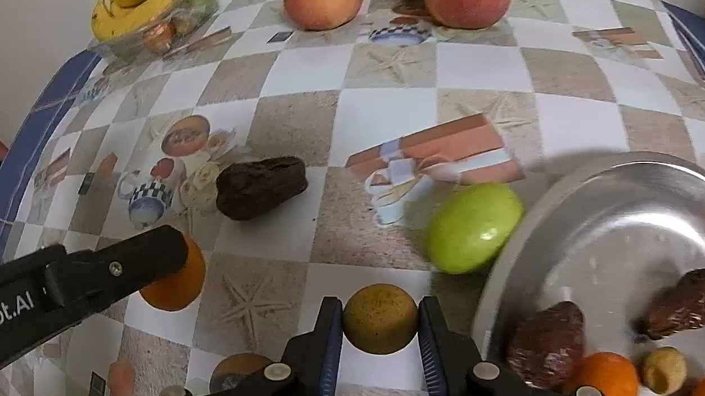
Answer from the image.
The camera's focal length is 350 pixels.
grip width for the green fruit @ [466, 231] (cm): 3.2
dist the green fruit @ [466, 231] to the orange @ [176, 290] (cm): 12.6
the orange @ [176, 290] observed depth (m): 0.124
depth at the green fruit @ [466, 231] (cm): 14.6
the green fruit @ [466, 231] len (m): 0.049
